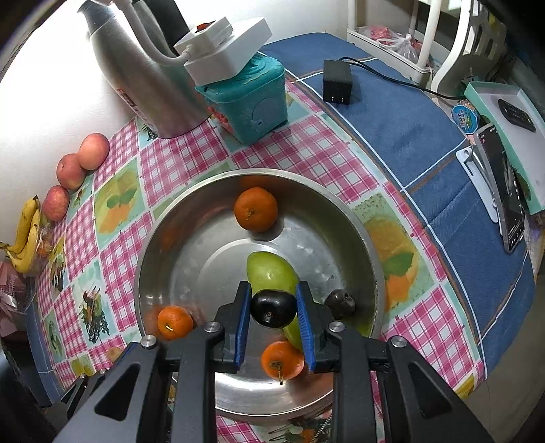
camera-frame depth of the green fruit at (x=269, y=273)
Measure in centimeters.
15.9 cm from the camera.
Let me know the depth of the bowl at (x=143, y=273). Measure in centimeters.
18.4 cm or so.
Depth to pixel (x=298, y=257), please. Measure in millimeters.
Close to 193 mm.
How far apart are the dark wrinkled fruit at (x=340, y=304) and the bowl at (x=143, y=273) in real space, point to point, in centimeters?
roughly 19.1 cm
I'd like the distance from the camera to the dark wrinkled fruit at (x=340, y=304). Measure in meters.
It's about 0.159 m away.
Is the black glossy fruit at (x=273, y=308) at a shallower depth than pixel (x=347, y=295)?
Yes
